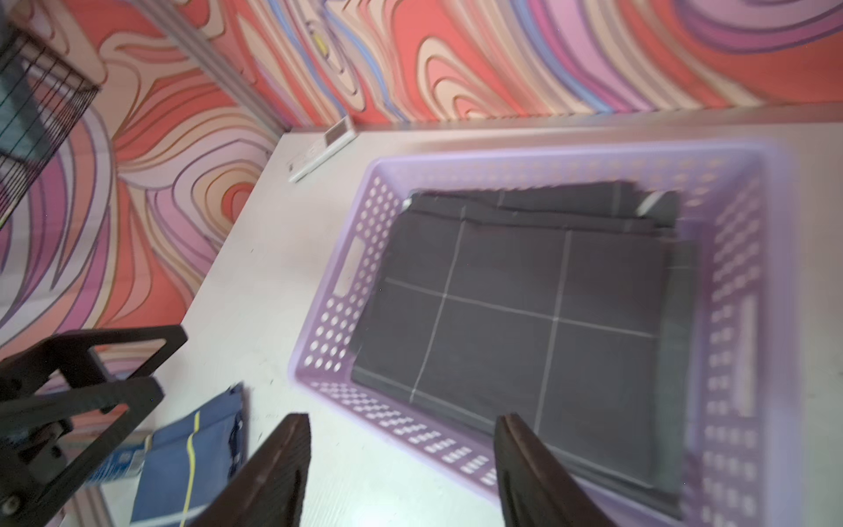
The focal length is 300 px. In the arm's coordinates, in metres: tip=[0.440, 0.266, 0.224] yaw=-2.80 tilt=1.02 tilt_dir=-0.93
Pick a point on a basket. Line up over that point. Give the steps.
Basket: at (742, 465)
Where the gripper would land: (502, 431)
Offset right in the picture: about 0.126 m
Offset up in the picture: about -0.014 m
Picture right, in the arm's axes = (cos(yaw), sin(yaw)) = (cos(-2.80), sin(-2.80)) = (-0.942, -0.335)
Picture up, in the arm's axes = (-sin(yaw), cos(yaw)) = (0.335, -0.942)
Move = offset right * picture right + offset up * picture up = 0.126 * (-0.942, -0.335) + (-0.014) * (0.335, -0.942) = (-0.123, -0.029) m
Target = tip + move = (0.440, 0.266) + (-0.123, -0.029) = (0.317, 0.237) m
Length of the move = sqrt((-0.123)^2 + (-0.029)^2) = 0.126 m
Already lined up (within 0.02 m)? 0.126 >= 0.02, so no
